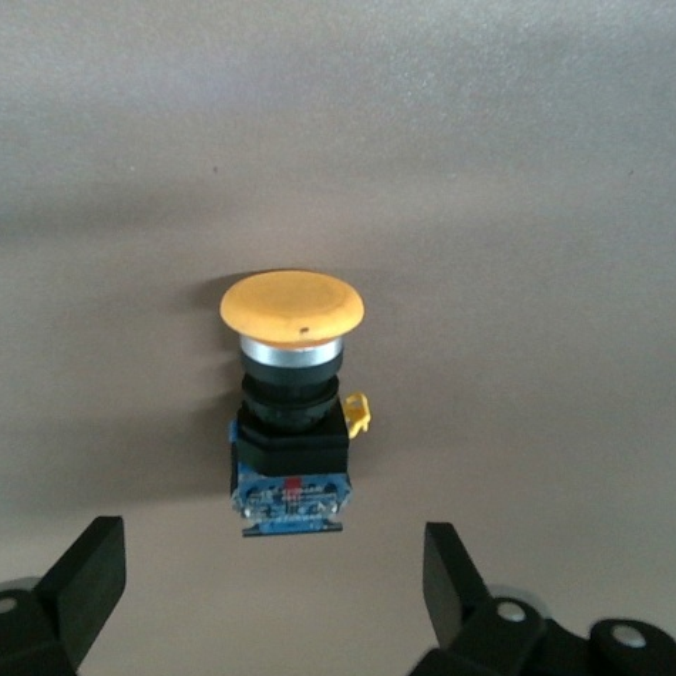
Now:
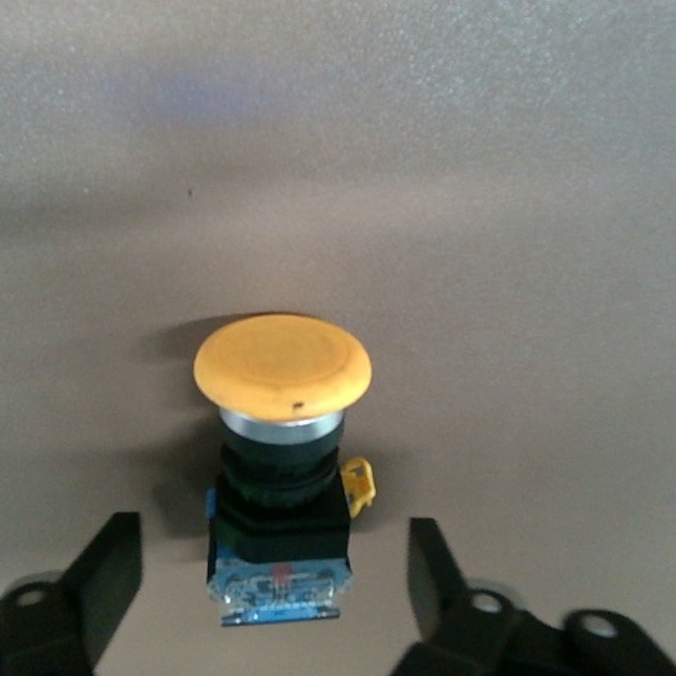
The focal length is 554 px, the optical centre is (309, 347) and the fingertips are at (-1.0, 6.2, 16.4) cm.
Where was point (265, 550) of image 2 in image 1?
[279, 464]
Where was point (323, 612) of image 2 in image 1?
[328, 525]
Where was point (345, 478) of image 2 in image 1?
[344, 407]
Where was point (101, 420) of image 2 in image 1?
[141, 366]
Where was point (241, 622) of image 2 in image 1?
[259, 533]
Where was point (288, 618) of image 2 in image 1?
[298, 530]
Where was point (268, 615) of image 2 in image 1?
[282, 527]
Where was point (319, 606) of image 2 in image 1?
[325, 520]
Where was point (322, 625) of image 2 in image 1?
[327, 537]
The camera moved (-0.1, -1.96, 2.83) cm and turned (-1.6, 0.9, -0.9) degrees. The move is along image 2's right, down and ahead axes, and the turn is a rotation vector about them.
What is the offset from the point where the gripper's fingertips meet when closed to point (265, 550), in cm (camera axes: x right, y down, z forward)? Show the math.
Match in image 1: (279, 464)
Lens distortion: small
Corrected for the turn = (279, 464) rotated by (1.6, -0.9, 0.9) degrees = (269, 447)
Shift in y = 447 − 550 = -103 px
Pixels from centre = 447 − 347 = 100 px
Depth = (focal length × move down − pixels from centre × move ahead) / shift = (554 × (-1.96) − 100 × 2.83) / (-103) = (-1085.84 − 283) / (-103) = -1368.84 / (-103) = 13.3 cm
Right of the camera = (x − centre x) × depth / focal length = (265 − 309) × 13.3 / 554 = -1.1 cm
Down from the camera = (y − centre y) × depth / focal length = (550 − 347) × 13.3 / 554 = 4.9 cm
Offset = (right, down, depth) − fingertips = (-1.1, 4.9, 13.3) − (-1.0, 6.2, 16.4) = (-0.1, -1.3, -3.1) cm
Between the fingers? maybe
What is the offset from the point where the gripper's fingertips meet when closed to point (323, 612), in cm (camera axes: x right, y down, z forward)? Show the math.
Match in image 1: (328, 525)
Lens distortion: small
Corrected for the turn = (328, 525) rotated by (1.6, -0.9, 0.9) degrees = (317, 508)
Shift in y = 508 − 612 = -104 px
Pixels from centre = 508 − 347 = 161 px
Depth = (focal length × move down − pixels from centre × move ahead) / shift = (554 × (-1.96) − 161 × 2.83) / (-104) = (-1085.84 − 455.63) / (-104) = -1541.47 / (-104) = 14.8 cm
Right of the camera = (x − centre x) × depth / focal length = (323 − 309) × 14.8 / 554 = 0.4 cm
Down from the camera = (y − centre y) × depth / focal length = (612 − 347) × 14.8 / 554 = 7.1 cm
Offset = (right, down, depth) − fingertips = (0.4, 7.1, 14.8) − (-1.0, 6.2, 16.4) = (1.4, 0.9, -1.6) cm
Between the fingers? yes
